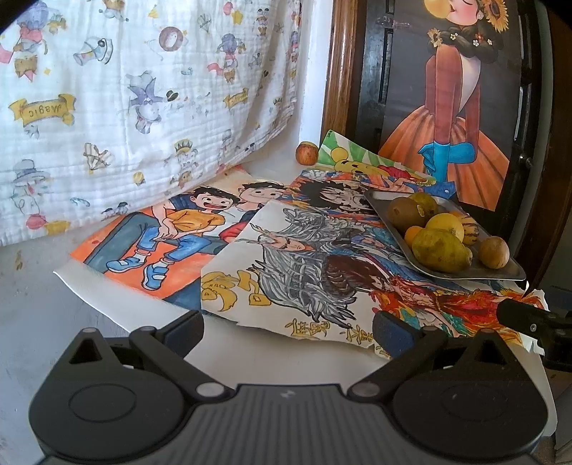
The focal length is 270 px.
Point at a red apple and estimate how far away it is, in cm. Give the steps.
Position in the image: (306, 152)
Edges: (295, 152), (318, 154)
Apparent span = √((318 - 295)² + (154 - 152)²) = 23 px
Actual span ≈ 6.2 cm
Depth = focal length · actual span / apparent span = 270 · 6.2 / 23 = 72.8 cm
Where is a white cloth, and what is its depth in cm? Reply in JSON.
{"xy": [126, 102], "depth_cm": 21.5}
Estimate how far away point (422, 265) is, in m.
0.273
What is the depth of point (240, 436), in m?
0.043
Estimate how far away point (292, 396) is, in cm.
5.6
